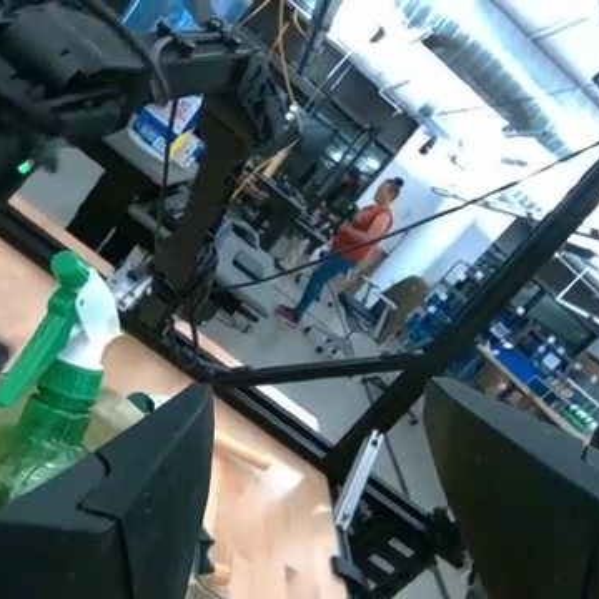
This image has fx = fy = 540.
Operator: tcp to the green spray bottle at (55, 371) along the approach axis, how far
I need it in inches. Number only.
Robot: 5.8
Operator: gripper to the green spray bottle at (55, 371): go left or go right?
Robot: left
